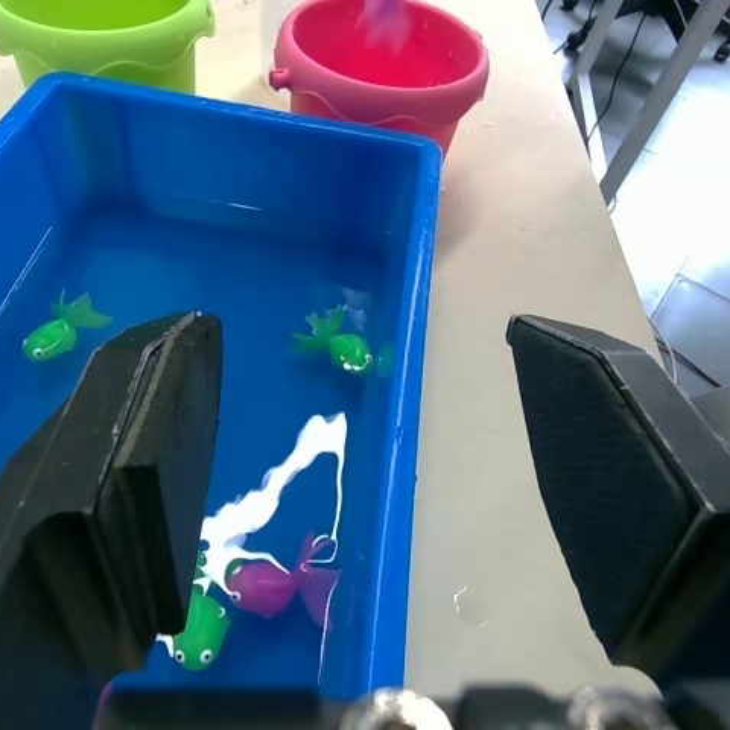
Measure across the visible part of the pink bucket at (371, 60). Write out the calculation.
True size ≈ 11.0 cm
Opposite edges: (278, 35), (482, 90)
Size in the image = sqrt((482 - 278)^2 + (90 - 35)^2) = 211 px
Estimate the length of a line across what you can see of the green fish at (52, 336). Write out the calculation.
True size ≈ 3.8 cm
Opposite edges: (29, 358), (91, 301)
Size in the image = sqrt((91 - 29)^2 + (358 - 301)^2) = 84 px
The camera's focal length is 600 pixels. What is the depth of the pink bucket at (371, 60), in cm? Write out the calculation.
Depth = focal length * true size / size in the image = 600 * 11.0 / 211 = 31.3 cm
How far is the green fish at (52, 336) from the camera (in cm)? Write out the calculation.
Depth = focal length * true size / size in the image = 600 * 3.8 / 84 = 27.1 cm
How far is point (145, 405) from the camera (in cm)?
6.3
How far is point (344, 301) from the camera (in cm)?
29.2
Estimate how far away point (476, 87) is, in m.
0.313
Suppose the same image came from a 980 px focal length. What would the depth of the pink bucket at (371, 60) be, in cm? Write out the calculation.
Depth = focal length * true size / size in the image = 980 * 11.0 / 211 = 51.1 cm
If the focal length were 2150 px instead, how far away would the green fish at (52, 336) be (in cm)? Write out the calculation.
Depth = focal length * true size / size in the image = 2150 * 3.8 / 84 = 97.3 cm
